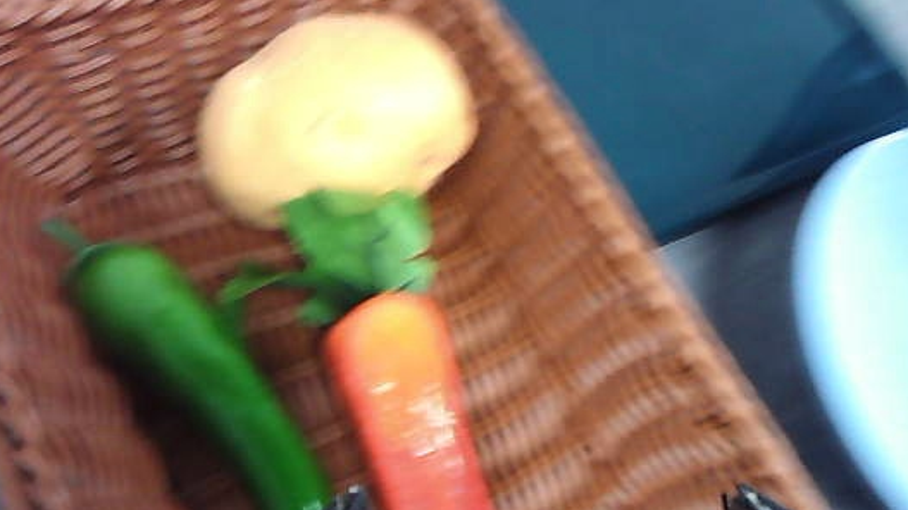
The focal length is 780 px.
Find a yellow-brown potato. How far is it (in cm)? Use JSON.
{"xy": [355, 104], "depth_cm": 25.2}
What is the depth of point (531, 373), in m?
0.294
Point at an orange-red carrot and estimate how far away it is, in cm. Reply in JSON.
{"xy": [390, 350], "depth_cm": 24.3}
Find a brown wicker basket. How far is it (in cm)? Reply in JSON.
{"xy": [615, 419], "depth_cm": 27.8}
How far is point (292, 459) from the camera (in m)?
0.231
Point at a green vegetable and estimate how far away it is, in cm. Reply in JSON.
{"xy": [145, 312], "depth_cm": 23.4}
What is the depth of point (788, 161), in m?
0.398
